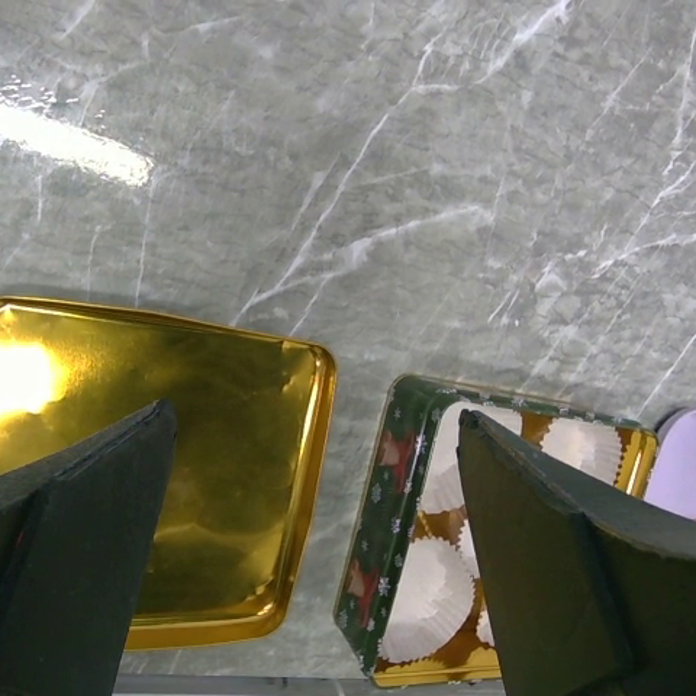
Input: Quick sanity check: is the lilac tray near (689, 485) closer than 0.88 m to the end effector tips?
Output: yes
